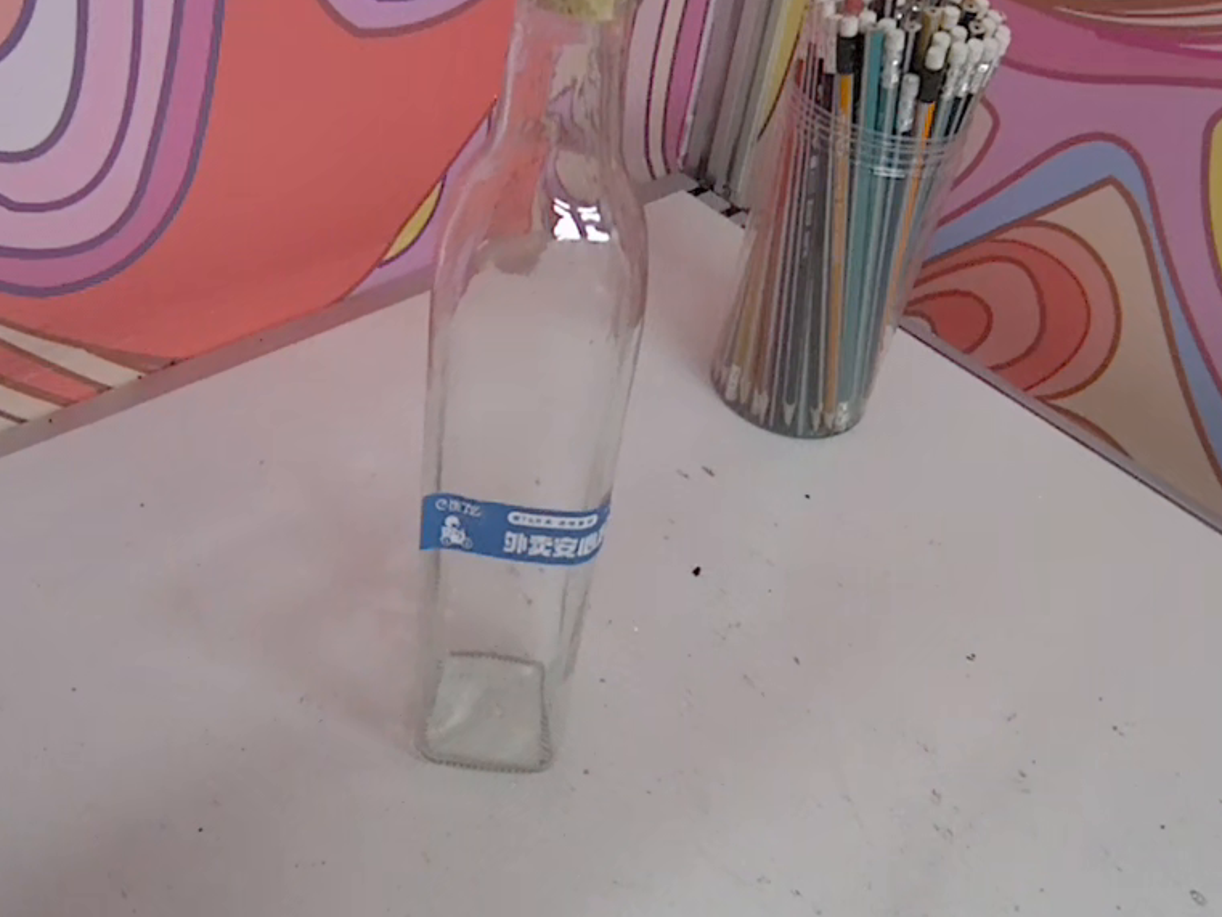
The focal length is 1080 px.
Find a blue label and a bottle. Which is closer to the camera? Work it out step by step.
Blue label: at (464, 525), depth ≈ 30.6 cm
Bottle: at (540, 257), depth ≈ 26.3 cm
Comparison: 26.3 < 30.6
Closer to the camera: bottle
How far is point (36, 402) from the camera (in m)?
0.498
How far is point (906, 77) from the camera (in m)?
0.430
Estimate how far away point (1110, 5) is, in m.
0.559
